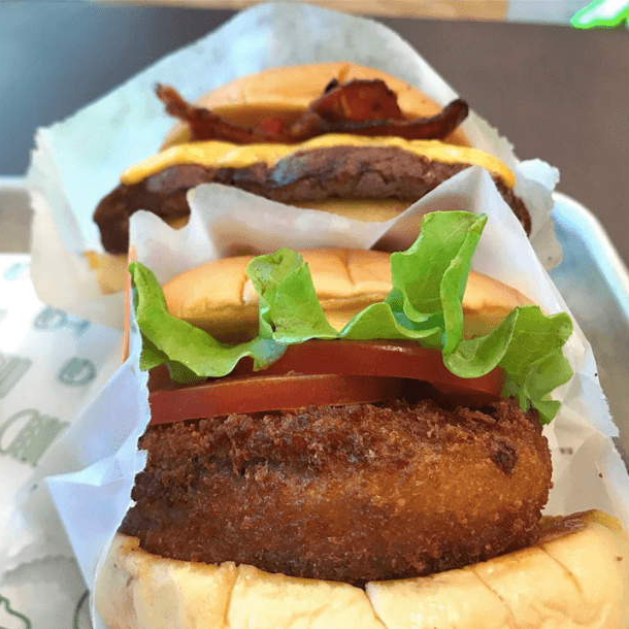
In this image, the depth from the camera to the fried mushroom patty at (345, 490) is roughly 0.224 meters.
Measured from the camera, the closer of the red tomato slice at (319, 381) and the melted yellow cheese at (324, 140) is the red tomato slice.
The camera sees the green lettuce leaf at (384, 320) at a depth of 0.226 meters.
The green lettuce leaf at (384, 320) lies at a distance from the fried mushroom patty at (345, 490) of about 0.035 meters.
